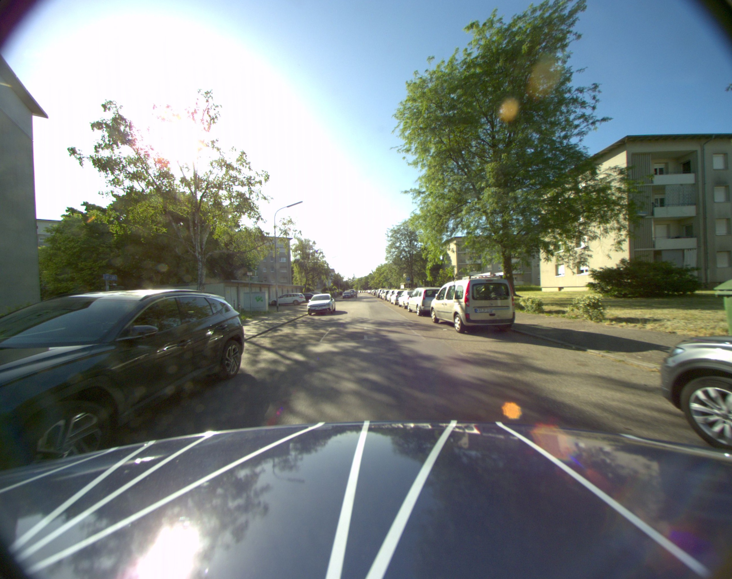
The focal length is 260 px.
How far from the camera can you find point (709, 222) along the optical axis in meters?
21.8

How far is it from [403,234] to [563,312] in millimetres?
51935

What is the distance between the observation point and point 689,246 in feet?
72.0

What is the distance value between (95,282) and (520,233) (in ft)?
142

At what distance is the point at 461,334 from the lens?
8.40 meters

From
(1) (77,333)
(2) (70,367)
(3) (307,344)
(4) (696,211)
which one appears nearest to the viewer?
(2) (70,367)

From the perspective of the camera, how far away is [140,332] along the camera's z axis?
4501mm

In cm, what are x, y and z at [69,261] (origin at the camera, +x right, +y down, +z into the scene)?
(-3258, -343, 2815)

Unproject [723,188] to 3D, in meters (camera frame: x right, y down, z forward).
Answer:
(30.47, -8.86, 22.01)

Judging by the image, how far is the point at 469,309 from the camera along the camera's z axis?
8.03 m

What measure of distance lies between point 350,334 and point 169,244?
81.8 feet

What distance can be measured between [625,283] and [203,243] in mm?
29675

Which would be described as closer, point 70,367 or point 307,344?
point 70,367

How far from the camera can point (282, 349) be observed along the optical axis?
25.0 ft

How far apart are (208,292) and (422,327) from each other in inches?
787

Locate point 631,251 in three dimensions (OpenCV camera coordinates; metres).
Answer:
(22.29, -3.44, 21.68)

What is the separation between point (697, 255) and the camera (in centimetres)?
2198

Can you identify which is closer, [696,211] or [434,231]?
[434,231]

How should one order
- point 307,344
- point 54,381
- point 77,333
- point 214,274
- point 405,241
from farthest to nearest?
point 405,241
point 214,274
point 307,344
point 77,333
point 54,381

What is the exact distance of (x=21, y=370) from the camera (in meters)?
2.19

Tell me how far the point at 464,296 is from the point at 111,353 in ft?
26.1

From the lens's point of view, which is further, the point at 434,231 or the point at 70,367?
the point at 434,231

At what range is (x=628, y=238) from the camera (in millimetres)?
21752
